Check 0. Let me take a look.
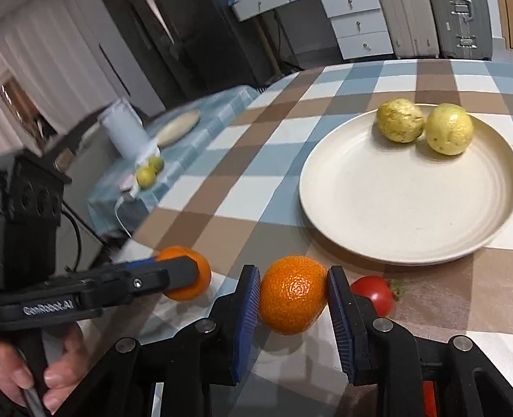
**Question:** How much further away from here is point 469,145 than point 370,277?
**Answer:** 4.4 centimeters

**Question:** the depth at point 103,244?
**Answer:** 123.3 centimeters

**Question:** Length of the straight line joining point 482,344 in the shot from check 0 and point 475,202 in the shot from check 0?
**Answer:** 11.3 centimeters

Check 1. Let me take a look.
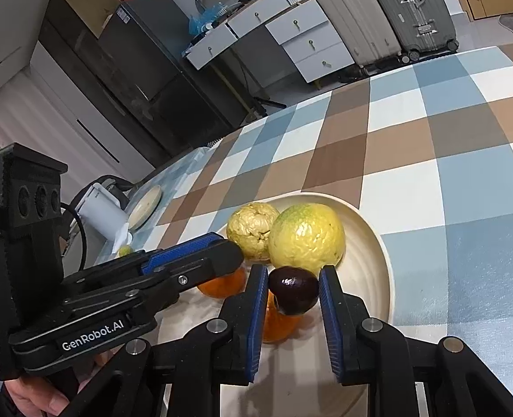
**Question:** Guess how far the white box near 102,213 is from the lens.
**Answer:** 100.5 centimeters

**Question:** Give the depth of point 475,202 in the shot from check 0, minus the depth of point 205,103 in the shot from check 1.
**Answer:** -179.2 centimeters

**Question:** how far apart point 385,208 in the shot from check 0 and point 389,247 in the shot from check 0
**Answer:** 4.0 centimeters

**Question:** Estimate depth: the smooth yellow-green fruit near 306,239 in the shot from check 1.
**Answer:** 15.6 centimeters

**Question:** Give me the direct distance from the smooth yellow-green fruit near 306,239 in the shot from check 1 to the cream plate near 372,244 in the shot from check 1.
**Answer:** 3.9 centimeters

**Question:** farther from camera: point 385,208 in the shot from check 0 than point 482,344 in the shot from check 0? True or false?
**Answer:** True

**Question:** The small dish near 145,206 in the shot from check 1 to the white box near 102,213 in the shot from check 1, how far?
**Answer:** 28.0 centimeters

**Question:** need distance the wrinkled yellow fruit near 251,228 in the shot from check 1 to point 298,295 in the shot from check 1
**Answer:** 8.4 centimeters

